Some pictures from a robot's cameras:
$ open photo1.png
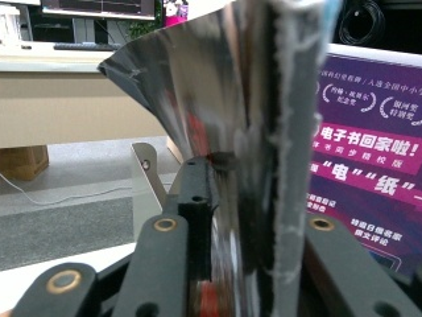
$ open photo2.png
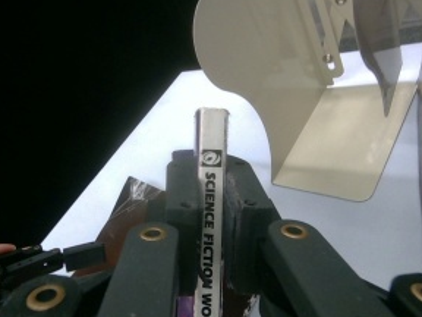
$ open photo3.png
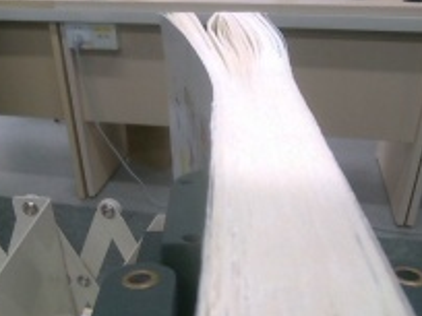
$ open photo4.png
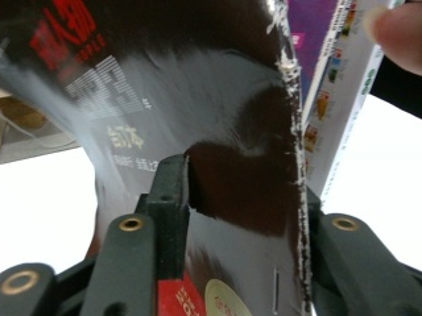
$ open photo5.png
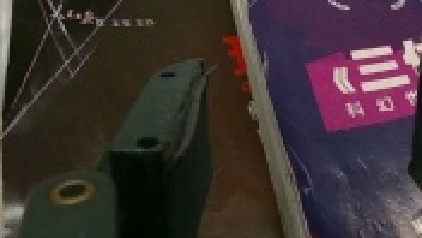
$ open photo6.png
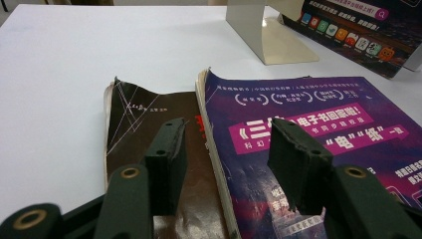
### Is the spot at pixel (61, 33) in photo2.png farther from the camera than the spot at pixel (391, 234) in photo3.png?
no

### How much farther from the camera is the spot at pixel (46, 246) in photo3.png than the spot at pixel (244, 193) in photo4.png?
172 millimeters

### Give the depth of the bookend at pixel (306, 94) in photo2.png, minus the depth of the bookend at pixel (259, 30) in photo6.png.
81 millimeters

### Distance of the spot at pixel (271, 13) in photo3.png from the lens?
roughly 1322 millimeters

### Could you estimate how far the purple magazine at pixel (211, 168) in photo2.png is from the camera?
roughly 91 millimeters

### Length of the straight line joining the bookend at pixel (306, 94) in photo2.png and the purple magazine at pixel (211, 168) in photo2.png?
roughly 272 millimeters

